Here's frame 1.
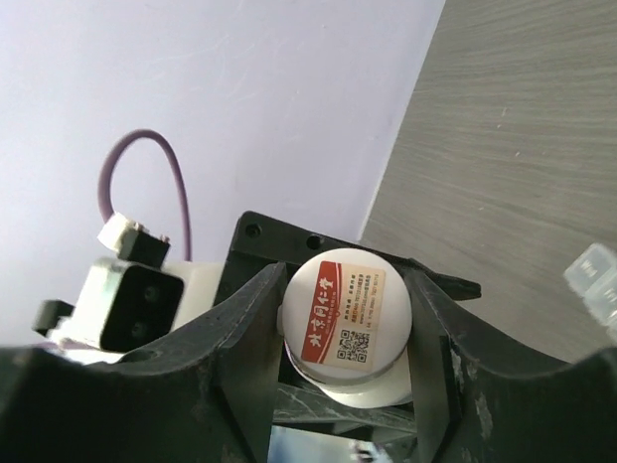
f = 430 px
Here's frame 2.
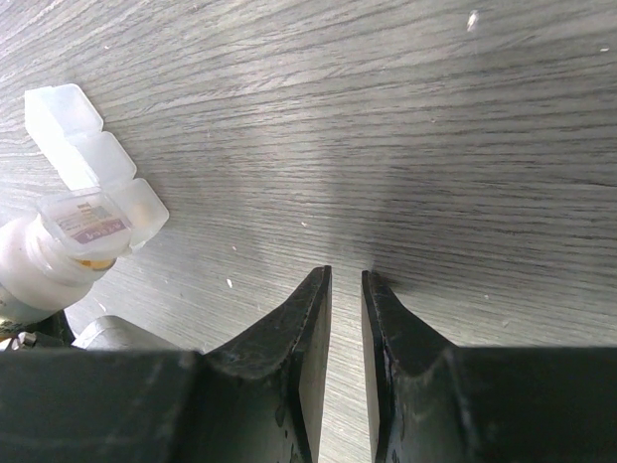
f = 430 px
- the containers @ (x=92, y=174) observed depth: 21.7 cm
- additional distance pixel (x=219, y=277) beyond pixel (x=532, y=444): 20.5 cm
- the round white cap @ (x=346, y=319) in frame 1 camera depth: 12.6 cm
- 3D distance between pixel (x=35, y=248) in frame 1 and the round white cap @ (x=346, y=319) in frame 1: 71.5 cm
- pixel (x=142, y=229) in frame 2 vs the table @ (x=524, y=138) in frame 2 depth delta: 12.8 cm
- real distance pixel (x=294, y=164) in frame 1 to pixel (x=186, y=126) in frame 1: 18.8 cm
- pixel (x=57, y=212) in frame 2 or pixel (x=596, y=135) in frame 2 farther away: pixel (x=57, y=212) in frame 2
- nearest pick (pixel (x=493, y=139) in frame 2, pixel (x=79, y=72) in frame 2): pixel (x=493, y=139) in frame 2
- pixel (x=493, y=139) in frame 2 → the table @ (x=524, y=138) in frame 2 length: 0.7 cm
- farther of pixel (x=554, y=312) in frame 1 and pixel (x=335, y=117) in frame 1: pixel (x=335, y=117) in frame 1
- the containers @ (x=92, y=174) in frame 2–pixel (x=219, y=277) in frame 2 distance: 7.8 cm
